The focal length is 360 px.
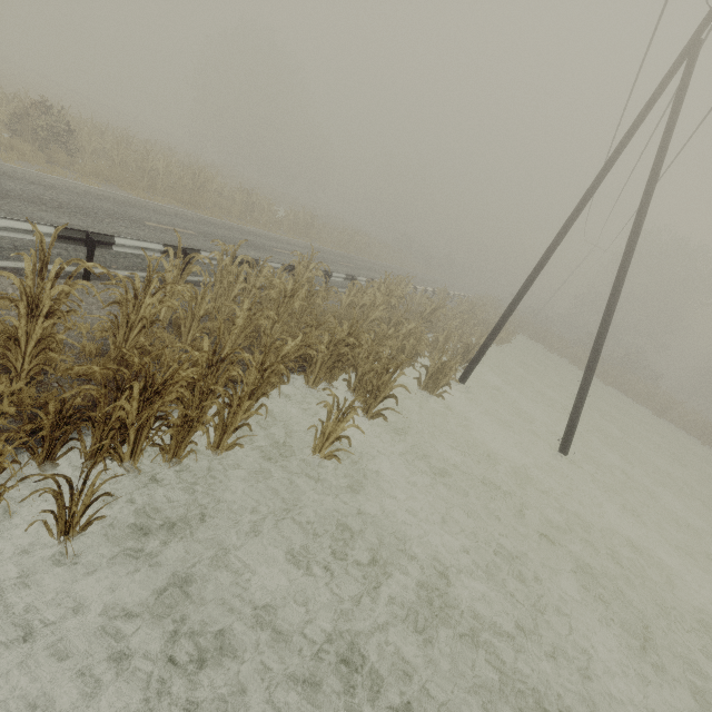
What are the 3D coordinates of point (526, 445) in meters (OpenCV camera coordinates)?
(5.53, 2.90, 11.53)

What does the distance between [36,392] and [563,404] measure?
21807mm

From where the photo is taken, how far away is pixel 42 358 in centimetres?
443

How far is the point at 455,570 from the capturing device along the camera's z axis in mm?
5520

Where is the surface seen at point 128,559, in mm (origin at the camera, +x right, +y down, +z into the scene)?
(-2319, 2070, 3629)

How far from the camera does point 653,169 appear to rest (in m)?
9.47

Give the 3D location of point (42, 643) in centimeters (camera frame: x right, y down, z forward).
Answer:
(-251, 230, 285)

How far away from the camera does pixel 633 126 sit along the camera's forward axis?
967 centimetres

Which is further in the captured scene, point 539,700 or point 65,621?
point 539,700

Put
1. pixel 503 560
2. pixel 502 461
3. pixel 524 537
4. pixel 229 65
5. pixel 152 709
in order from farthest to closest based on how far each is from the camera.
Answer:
pixel 229 65 > pixel 502 461 > pixel 524 537 > pixel 503 560 > pixel 152 709

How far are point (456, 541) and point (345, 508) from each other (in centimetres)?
211

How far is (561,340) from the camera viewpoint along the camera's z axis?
33812mm

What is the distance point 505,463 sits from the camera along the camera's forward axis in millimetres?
9625

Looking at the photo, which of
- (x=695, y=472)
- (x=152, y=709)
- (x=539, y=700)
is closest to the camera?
(x=152, y=709)

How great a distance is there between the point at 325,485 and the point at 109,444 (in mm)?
3100

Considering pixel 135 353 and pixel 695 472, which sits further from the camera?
pixel 695 472

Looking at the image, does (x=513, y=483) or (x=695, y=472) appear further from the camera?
(x=695, y=472)

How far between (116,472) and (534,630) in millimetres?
6178
